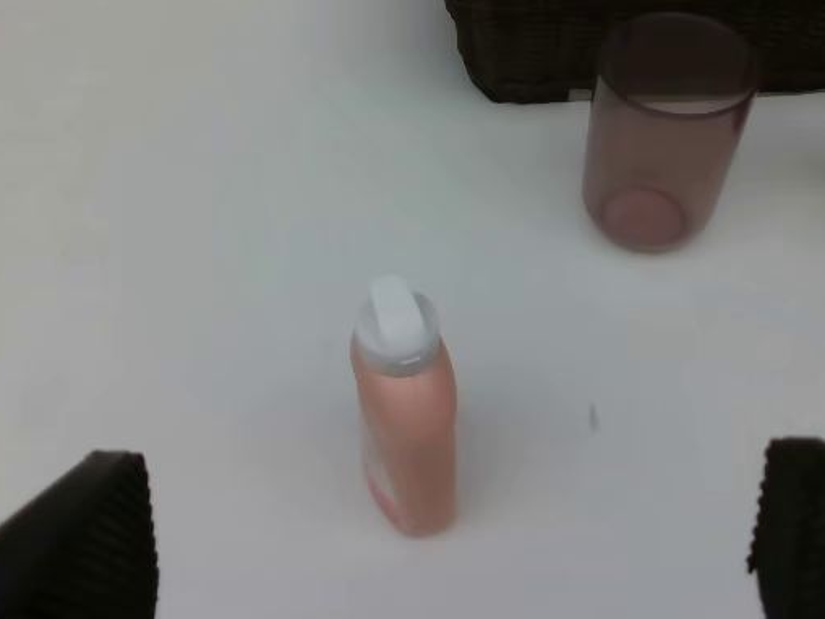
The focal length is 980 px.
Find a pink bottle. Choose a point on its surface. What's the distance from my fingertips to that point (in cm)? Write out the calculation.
Where the fingertips would meet: at (455, 475), depth ~ 12.4 cm
Pink bottle: at (407, 415), depth ~ 31.9 cm
Ahead = object depth - fingertip depth = 31.9 - 12.4 = 19.5 cm
Right of the fingertips ~ -1.0 cm
Down from the fingertips ~ 2.8 cm
Total distance = sqrt(ahead**2 + right**2 + down**2) = sqrt(19.5**2 + (-1.0)**2 + 2.8**2) = 19.7 cm
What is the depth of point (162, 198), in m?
0.500
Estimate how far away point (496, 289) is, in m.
0.460
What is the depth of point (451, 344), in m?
0.440
